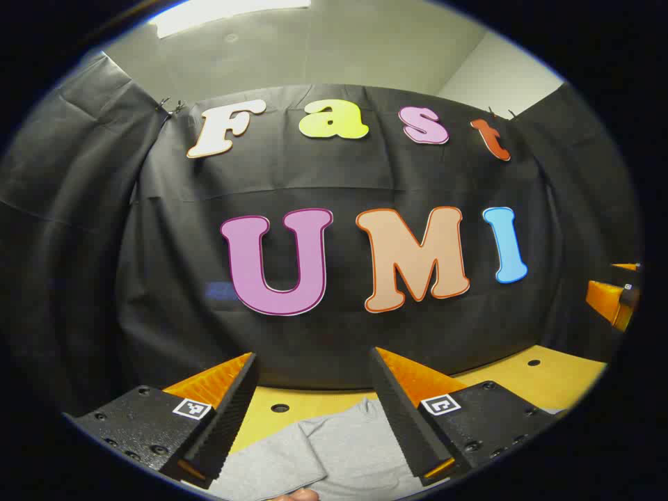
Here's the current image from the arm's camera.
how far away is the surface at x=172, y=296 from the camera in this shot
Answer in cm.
55.1
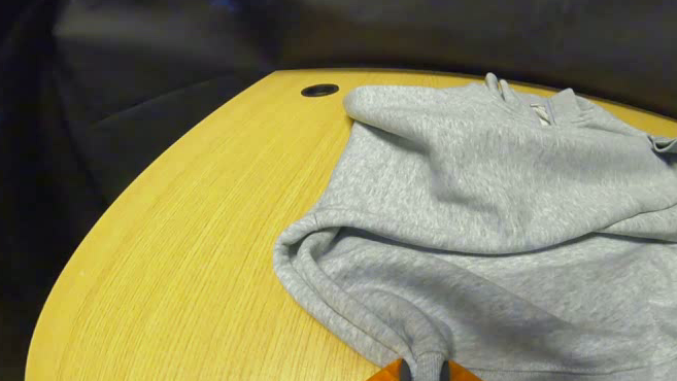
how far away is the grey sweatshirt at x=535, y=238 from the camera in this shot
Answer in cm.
17.5
